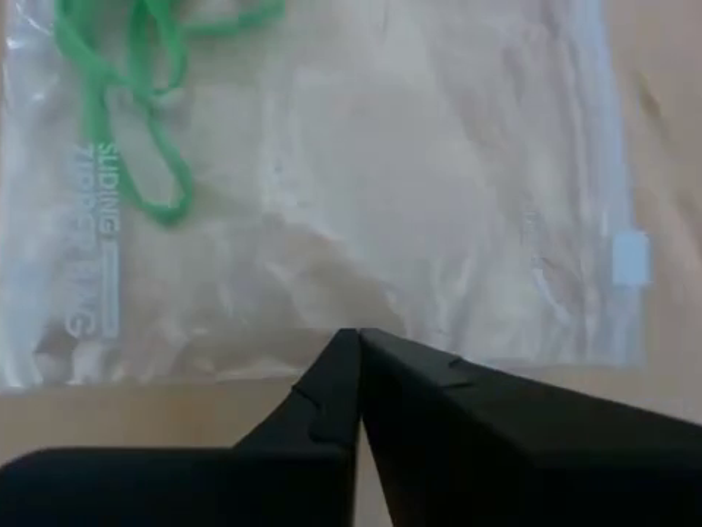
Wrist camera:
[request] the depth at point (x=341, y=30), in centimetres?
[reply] 12.4 cm.
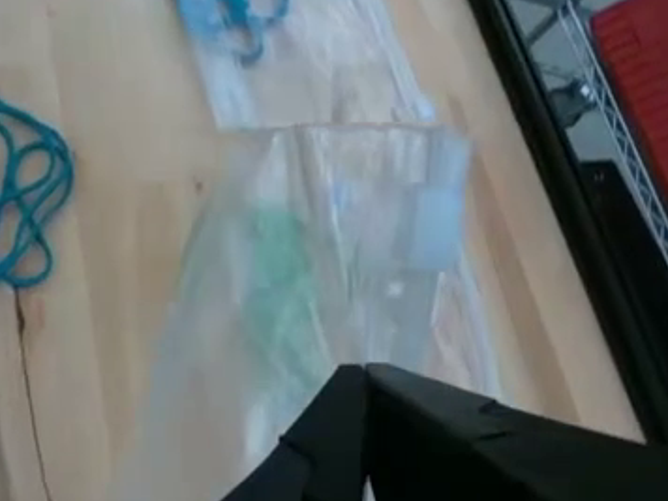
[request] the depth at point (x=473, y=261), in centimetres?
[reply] 36.3 cm.
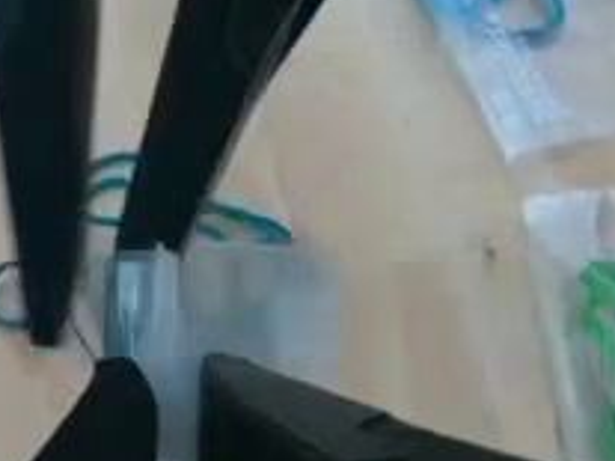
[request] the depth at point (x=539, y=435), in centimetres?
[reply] 30.1 cm.
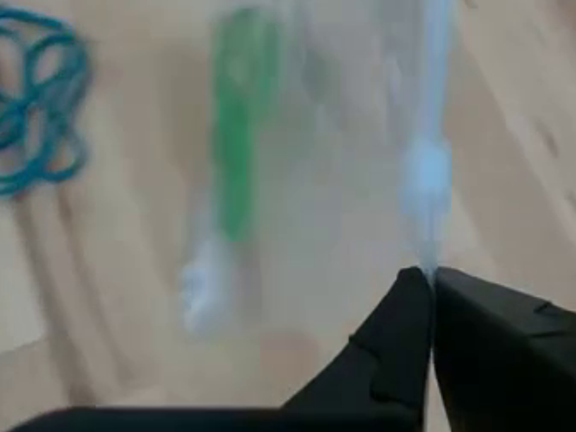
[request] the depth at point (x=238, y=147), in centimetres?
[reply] 24.5 cm.
